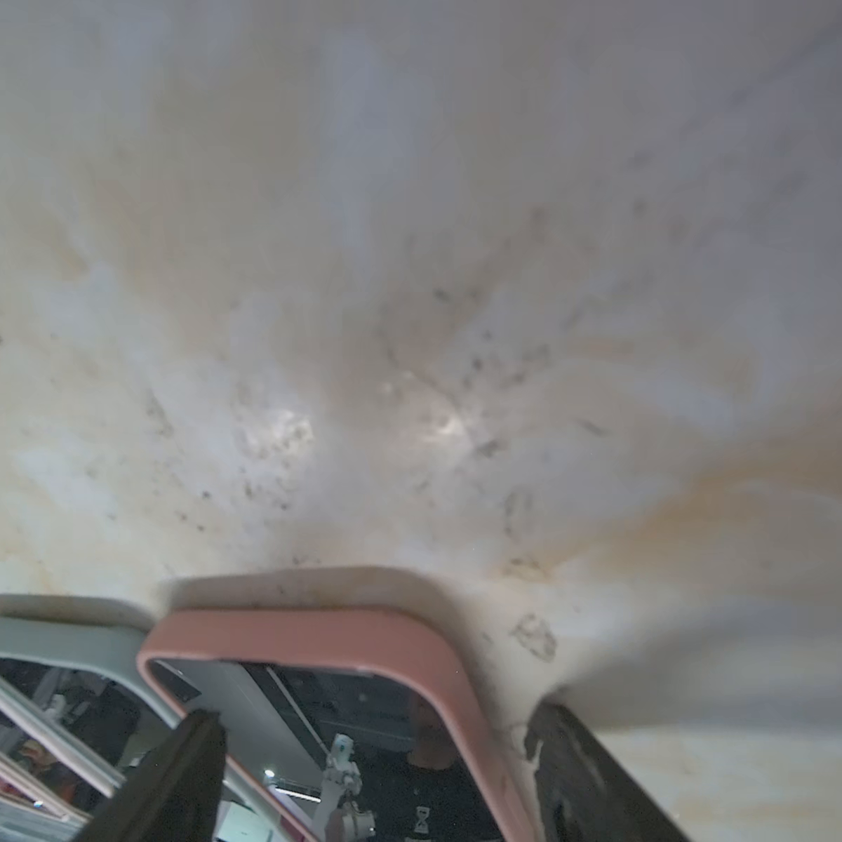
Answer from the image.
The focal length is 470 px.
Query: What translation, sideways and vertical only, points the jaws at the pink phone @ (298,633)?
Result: Approximately 1.6 cm left and 1.7 cm up.
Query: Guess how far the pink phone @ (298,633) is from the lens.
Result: 9.1 cm from the camera.
